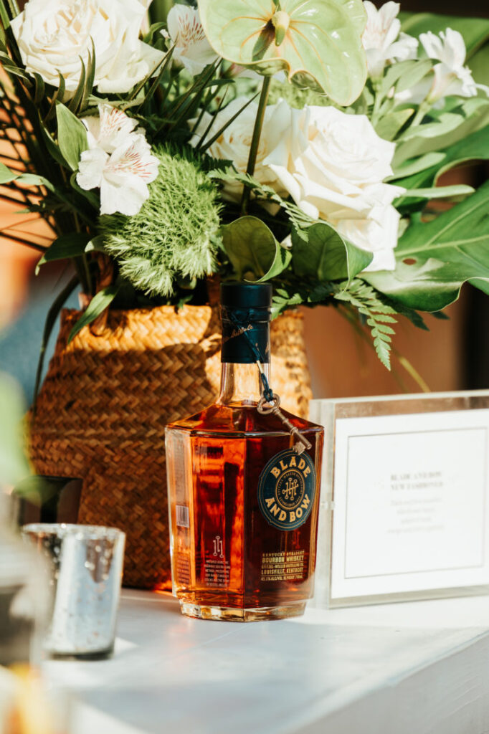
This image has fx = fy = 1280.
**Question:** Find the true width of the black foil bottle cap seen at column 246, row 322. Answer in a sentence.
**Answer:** The physical width of the black foil bottle cap seen at column 246, row 322 comes out to 1.4 inches.

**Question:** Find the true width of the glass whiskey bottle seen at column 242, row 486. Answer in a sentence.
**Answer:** The physical width of the glass whiskey bottle seen at column 242, row 486 comes out to 4.3 inches.

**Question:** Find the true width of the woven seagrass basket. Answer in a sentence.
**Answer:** The physical width of the woven seagrass basket comes out to 8.0 inches.

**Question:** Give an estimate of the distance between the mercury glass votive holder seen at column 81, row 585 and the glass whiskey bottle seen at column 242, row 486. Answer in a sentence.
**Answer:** The segment joining the mercury glass votive holder seen at column 81, row 585 and the glass whiskey bottle seen at column 242, row 486 has a length of 6.5 inches.

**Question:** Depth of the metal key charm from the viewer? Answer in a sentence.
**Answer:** Measured from the camera, the metal key charm is 36.8 inches away.

